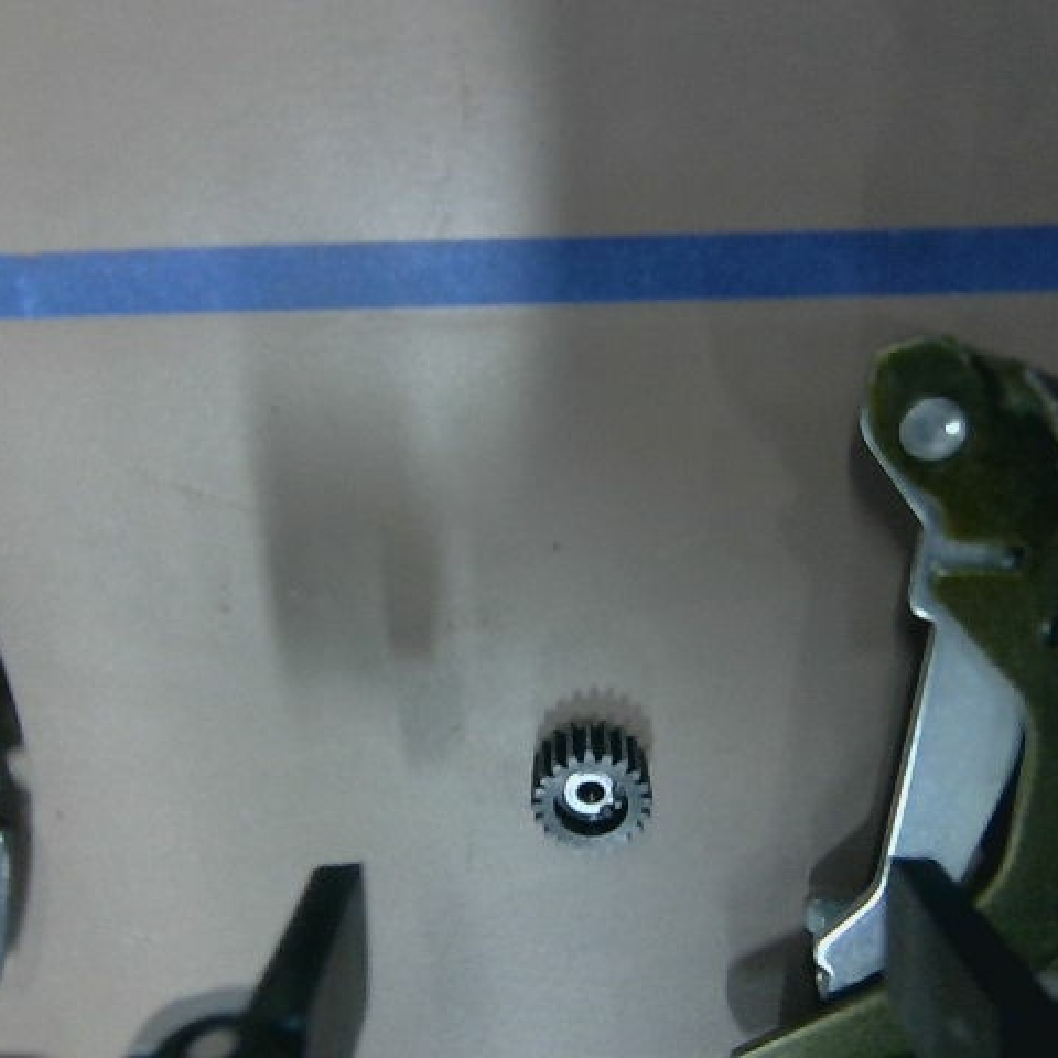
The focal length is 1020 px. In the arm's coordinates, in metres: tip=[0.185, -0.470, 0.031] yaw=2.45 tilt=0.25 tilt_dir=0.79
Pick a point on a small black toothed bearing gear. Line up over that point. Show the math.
Small black toothed bearing gear: pixel (591, 794)
Going straight down, the gripper lands at: (614, 814)
Error right in the image ~ -0.004 m
Error up in the image ~ 0.002 m
Image right, in the arm's axes = (cos(yaw), sin(yaw)) = (cos(2.45), sin(2.45)) = (-0.770, 0.638)
Image up, in the arm's axes = (-sin(yaw), cos(yaw)) = (-0.638, -0.770)
Move = error right * image right + error up * image up = -0.004 * (-0.770, 0.638) + 0.002 * (-0.638, -0.770) = (0.002, -0.004) m
Goal = tip + move = (0.185, -0.470) + (0.002, -0.004) = (0.187, -0.474) m
Distance to move = sqrt(0.002**2 + (-0.004)**2) = 0.004 m
Already lined up (within 0.02 m)? 0.004 < 0.02, so yes
